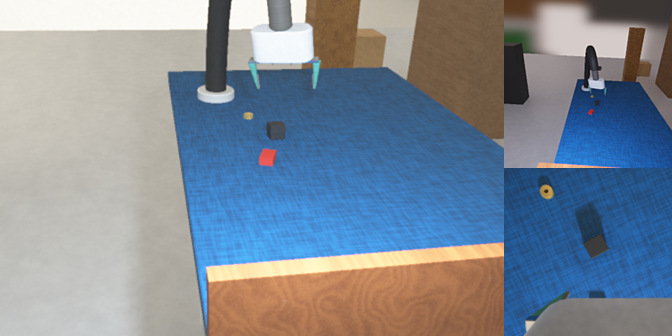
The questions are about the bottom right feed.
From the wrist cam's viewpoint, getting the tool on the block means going up.
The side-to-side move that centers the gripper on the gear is 118 mm left.
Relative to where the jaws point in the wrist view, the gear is 124 mm up.
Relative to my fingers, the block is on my left.
